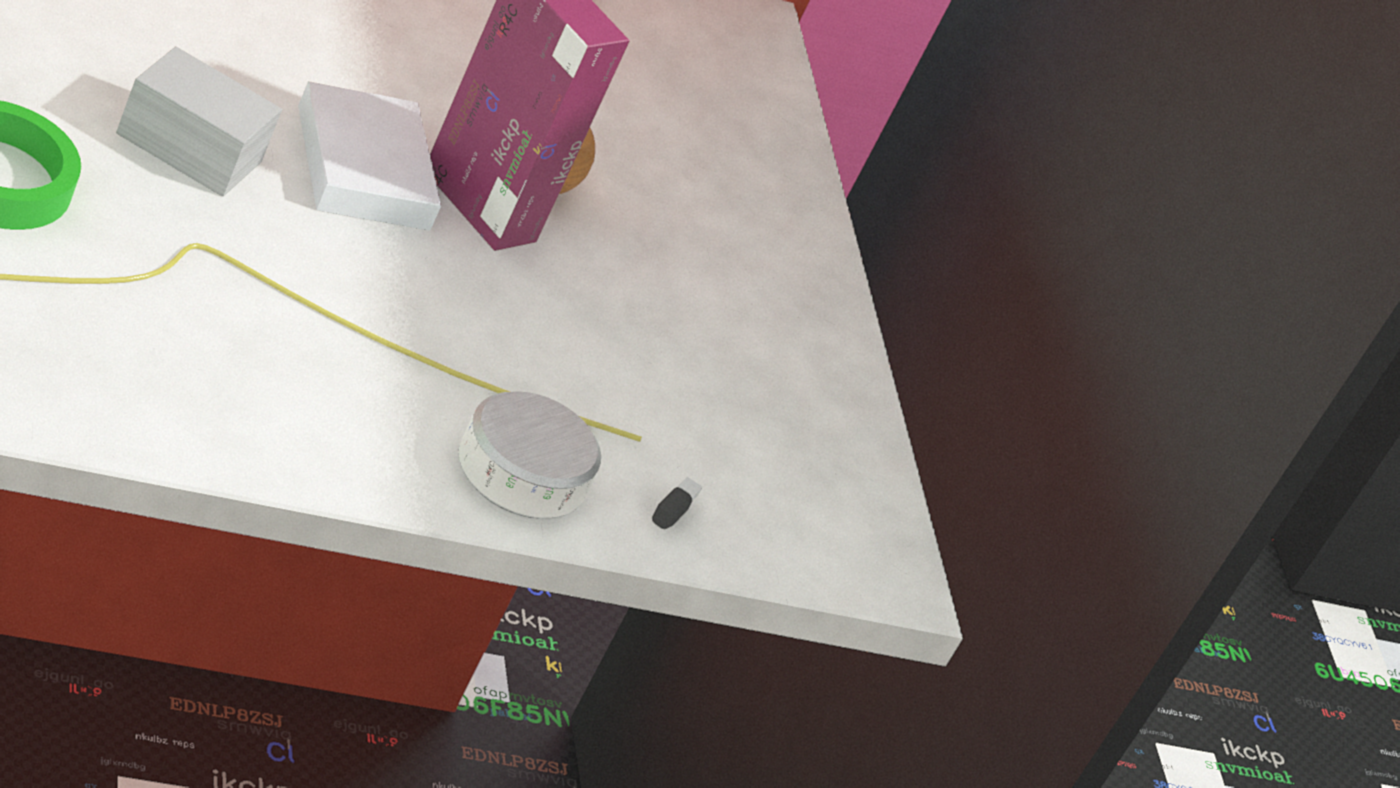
The depth of the block seen at column 198, row 121 is 219 cm.
Between the can seen at column 529, row 455 and point column 541, row 600, the more distant from the lens is point column 541, row 600.
The box seen at column 368, row 156 is at a depth of 226 cm.
The z-distance from the camera to point column 1267, row 22 is 223 cm.
The depth of point column 332, row 177 is 223 cm.
